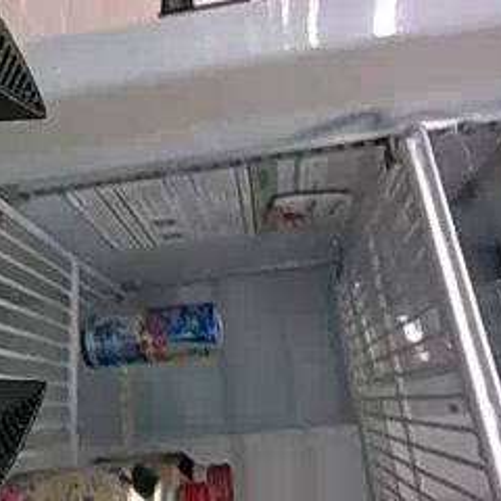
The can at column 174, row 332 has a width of 4.9 centimeters.
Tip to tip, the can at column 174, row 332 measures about 13.2 centimeters.
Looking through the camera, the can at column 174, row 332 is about 41.9 centimeters away.
